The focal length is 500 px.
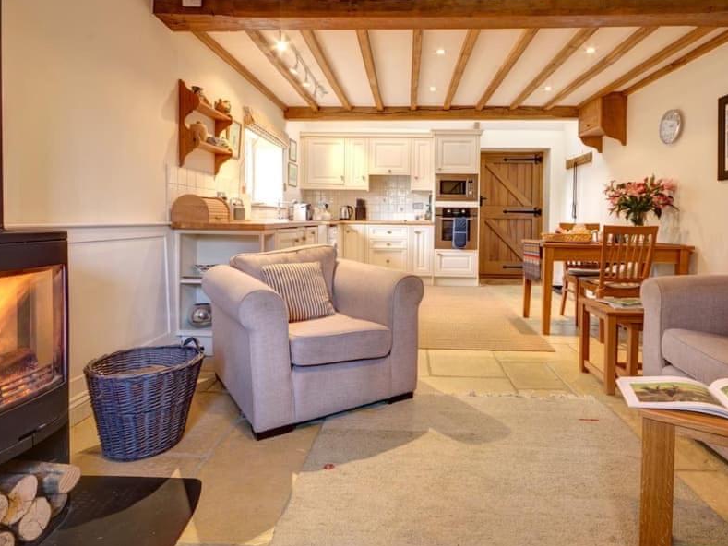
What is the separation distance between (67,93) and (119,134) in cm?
42

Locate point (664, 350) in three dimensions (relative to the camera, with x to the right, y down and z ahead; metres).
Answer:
(1.33, 0.34, 2.20)

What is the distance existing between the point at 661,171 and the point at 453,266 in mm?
2990

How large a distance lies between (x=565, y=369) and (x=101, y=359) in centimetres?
262

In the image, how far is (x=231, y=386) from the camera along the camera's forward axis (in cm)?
247

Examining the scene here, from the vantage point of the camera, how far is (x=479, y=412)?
2.43 metres

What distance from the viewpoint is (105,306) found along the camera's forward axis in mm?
2593

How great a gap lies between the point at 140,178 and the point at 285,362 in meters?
1.56

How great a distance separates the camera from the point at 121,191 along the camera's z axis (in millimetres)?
2710

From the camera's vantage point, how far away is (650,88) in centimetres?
462

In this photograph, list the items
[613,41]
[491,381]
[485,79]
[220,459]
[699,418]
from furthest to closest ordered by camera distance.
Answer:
1. [485,79]
2. [613,41]
3. [491,381]
4. [220,459]
5. [699,418]

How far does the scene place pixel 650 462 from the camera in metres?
1.29

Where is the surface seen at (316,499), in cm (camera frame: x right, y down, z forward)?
(-16, 76, 167)

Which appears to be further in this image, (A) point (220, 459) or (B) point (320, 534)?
(A) point (220, 459)

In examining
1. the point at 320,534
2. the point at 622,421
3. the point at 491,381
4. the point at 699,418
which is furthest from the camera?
the point at 491,381

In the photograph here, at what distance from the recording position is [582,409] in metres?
2.46

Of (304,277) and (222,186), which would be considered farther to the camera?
(222,186)

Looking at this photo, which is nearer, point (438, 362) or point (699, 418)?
point (699, 418)

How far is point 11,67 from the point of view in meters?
1.92

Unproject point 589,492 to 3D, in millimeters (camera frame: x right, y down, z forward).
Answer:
(768, 747, 1708)

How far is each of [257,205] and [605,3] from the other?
3439 mm

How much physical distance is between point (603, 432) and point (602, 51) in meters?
3.12

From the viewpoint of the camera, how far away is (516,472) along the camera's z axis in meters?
1.85
